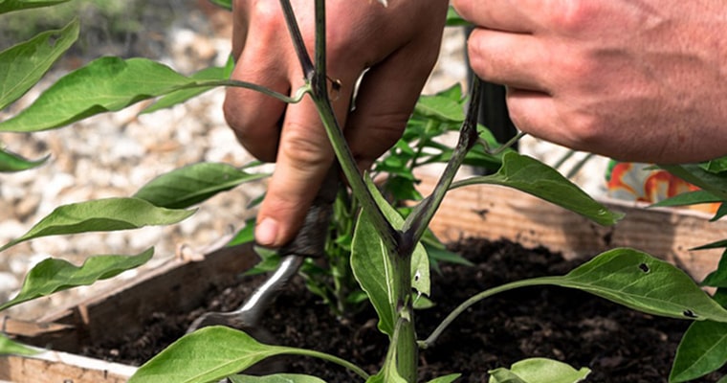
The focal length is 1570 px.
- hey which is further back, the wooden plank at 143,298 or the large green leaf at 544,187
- The wooden plank
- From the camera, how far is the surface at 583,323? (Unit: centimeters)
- 156.0 cm
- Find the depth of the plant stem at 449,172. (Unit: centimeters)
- 111.3 cm
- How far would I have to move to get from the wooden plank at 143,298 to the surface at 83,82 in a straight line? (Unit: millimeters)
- 617 mm
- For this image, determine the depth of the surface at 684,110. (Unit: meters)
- 1.066 m
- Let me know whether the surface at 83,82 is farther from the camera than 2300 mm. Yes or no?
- No
